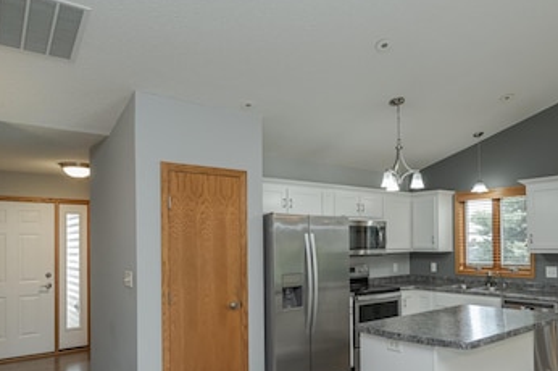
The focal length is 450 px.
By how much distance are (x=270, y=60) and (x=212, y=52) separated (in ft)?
1.40

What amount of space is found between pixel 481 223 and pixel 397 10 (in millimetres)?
3450

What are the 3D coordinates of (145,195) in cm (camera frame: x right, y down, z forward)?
(-99, 10, 372)

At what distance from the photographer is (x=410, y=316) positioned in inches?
123

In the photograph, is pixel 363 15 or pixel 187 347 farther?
pixel 187 347

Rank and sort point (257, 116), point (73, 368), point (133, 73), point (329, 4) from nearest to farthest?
point (329, 4)
point (133, 73)
point (257, 116)
point (73, 368)

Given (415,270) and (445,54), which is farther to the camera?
(415,270)

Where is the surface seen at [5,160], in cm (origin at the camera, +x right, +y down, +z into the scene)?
(-303, -23, 582)

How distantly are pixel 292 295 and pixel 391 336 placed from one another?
1.77m

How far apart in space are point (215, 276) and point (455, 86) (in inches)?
112

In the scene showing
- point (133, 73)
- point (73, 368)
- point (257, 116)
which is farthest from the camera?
point (73, 368)

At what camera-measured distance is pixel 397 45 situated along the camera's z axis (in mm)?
3543

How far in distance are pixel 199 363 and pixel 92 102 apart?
7.41 ft

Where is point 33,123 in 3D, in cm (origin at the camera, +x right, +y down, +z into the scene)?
(-195, -47, 417)

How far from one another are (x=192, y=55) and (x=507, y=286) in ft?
13.5

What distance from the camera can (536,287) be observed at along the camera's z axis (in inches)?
183

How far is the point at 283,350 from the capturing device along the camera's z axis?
162 inches

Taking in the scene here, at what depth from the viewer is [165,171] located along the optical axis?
382 cm

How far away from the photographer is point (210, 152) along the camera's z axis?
13.4 feet

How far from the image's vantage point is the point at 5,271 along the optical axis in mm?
6452

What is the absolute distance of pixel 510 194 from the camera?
5183mm

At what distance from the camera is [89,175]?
5606mm
